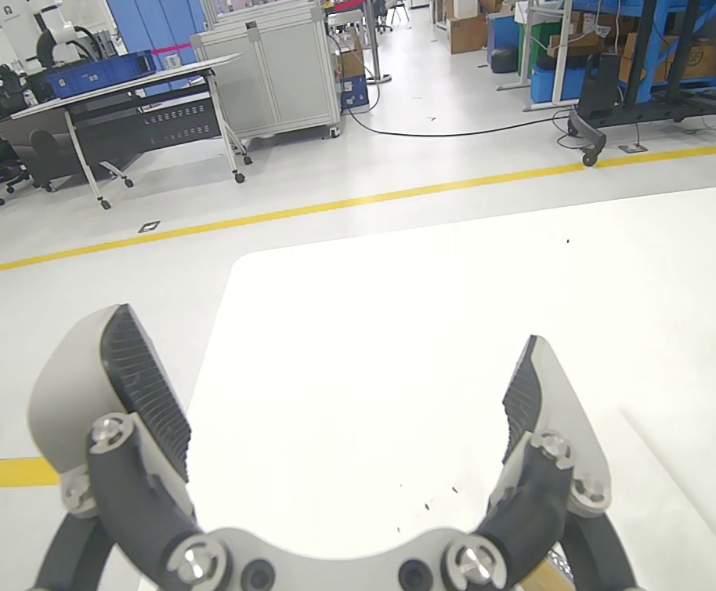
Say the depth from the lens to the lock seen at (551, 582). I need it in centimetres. 19.1
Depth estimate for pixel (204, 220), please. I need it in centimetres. 213.8
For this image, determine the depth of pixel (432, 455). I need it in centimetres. 28.2
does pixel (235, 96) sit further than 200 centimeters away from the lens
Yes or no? Yes
